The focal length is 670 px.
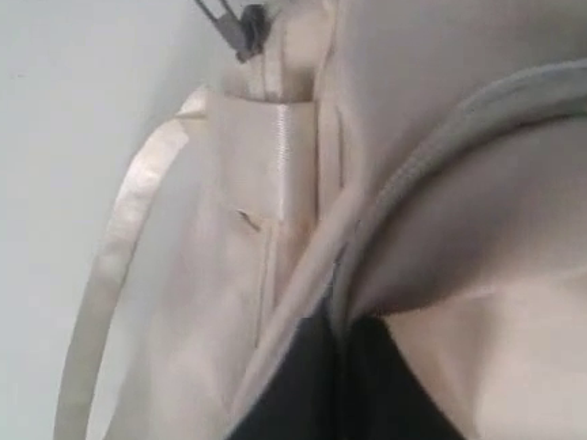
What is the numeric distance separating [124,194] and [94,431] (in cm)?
13.5

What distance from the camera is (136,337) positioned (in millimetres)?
386

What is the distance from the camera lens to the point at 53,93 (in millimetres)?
409

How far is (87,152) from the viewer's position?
401 mm

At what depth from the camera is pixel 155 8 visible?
0.388 metres

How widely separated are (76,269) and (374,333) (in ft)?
1.076

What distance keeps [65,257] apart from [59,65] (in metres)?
0.114

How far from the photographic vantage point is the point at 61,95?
1.335 feet

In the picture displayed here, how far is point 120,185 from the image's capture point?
1.278 feet

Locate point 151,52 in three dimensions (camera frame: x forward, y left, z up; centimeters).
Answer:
(38.8, 8.2, 9.7)

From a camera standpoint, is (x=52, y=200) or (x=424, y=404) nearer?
(x=424, y=404)

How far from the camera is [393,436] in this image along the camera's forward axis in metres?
0.081

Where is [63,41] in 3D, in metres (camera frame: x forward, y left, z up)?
(0.407, 0.137, 0.107)

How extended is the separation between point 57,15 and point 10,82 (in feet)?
0.166

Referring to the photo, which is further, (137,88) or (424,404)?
(137,88)

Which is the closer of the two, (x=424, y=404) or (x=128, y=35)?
(x=424, y=404)

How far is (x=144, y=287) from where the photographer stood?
385 mm

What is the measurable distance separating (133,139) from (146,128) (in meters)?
0.010

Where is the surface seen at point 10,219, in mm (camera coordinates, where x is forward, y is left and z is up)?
(418, 171, 1)

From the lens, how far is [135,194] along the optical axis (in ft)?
1.248

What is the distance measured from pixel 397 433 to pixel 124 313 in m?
0.328
